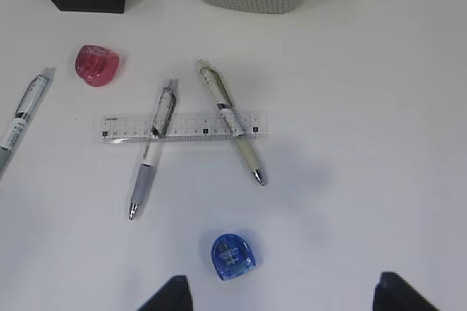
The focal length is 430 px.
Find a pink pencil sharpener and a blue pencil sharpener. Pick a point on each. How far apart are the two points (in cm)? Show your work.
Pink pencil sharpener: at (96, 62), depth ≈ 44.2 cm
Blue pencil sharpener: at (233, 261), depth ≈ 39.8 cm
Gap in the image plane ≈ 24.2 cm
Depth gap = 44.2 - 39.8 = 4.4 cm
Total distance = √(gap in the image plane² + depth gap²) = √(24.2² + 4.4²) = 24.6 cm
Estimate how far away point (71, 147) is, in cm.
44.3
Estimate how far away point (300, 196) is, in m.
0.425
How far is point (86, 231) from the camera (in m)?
0.425
